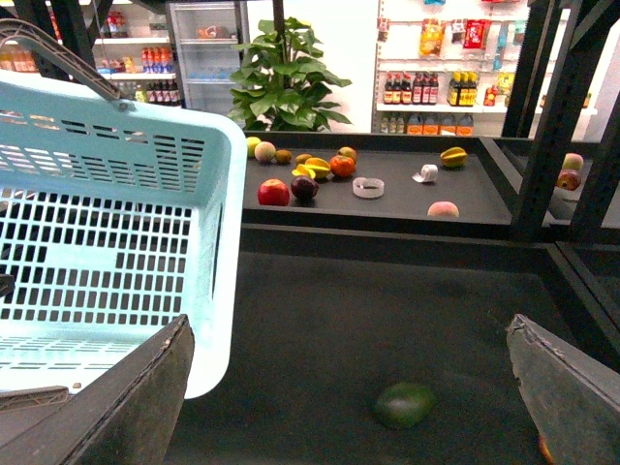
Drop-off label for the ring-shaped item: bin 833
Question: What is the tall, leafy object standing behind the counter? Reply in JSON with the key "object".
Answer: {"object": "plant"}

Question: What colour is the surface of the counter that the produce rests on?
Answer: The counter surface is black.

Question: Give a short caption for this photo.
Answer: Produce counter in a grocery store

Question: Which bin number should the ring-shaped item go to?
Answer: The ring-shaped item should go to bin 833.

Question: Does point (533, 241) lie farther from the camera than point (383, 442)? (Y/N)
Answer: Y.

